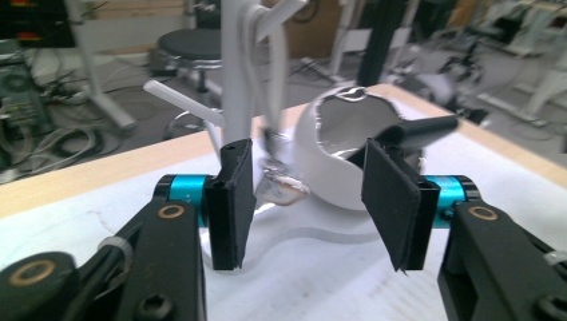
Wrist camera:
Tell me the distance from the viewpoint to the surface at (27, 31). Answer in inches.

79.3 in

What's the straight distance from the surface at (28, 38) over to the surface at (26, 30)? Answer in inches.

2.1 in

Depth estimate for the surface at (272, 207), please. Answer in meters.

0.298 m

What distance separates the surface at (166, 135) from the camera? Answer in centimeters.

146.7 cm

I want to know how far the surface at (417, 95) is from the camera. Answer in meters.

1.819 m

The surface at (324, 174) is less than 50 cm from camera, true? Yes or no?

Yes

